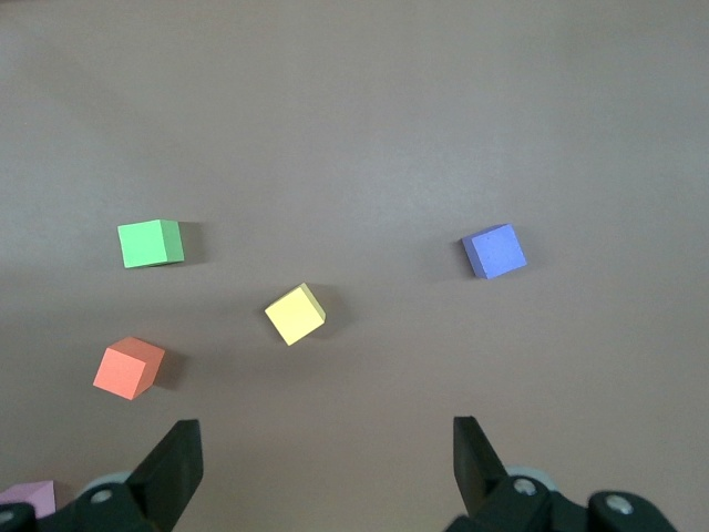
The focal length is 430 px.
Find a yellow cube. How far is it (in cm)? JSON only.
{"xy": [296, 315], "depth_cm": 59.1}
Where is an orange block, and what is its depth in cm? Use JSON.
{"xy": [131, 360], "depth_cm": 59.2}
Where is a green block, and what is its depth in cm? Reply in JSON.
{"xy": [149, 243], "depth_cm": 58.3}
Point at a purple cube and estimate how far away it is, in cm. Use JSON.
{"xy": [493, 249], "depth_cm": 58.5}
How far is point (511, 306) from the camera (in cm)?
65.0
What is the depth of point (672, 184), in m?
0.63
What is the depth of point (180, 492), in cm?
13.1
